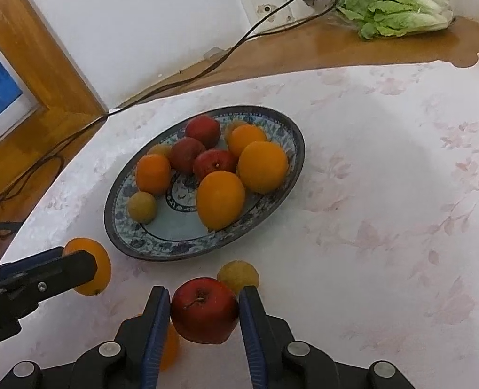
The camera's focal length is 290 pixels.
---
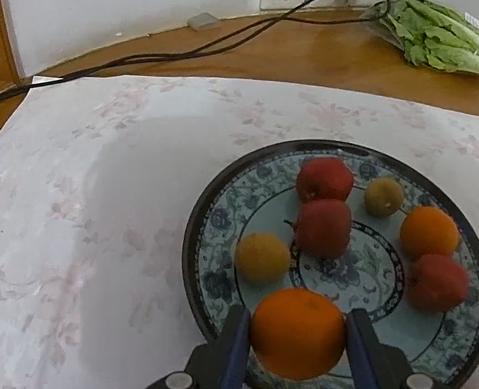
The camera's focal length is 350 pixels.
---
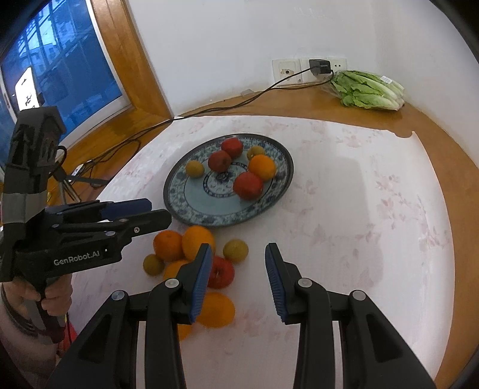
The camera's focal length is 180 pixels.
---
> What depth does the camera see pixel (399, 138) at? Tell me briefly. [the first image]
Somewhere near 20.5 centimetres.
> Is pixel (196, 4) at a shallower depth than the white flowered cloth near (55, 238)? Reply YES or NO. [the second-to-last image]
NO.
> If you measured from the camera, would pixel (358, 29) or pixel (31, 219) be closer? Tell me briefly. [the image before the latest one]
The closer one is pixel (31, 219).
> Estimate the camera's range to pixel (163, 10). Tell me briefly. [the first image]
About 44.1 centimetres from the camera.
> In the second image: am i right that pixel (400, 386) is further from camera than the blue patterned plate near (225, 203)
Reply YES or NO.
NO.
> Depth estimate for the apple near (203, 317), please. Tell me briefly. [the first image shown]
Depth: 10.5 centimetres.
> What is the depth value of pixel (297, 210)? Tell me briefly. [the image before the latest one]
It's roughly 20.3 centimetres from the lens.
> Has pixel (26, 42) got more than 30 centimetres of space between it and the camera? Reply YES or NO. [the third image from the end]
YES.
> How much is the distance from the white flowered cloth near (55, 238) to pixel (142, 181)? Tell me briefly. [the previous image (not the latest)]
Close to 6.8 centimetres.
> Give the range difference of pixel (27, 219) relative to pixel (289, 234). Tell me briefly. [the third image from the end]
14.5 centimetres.
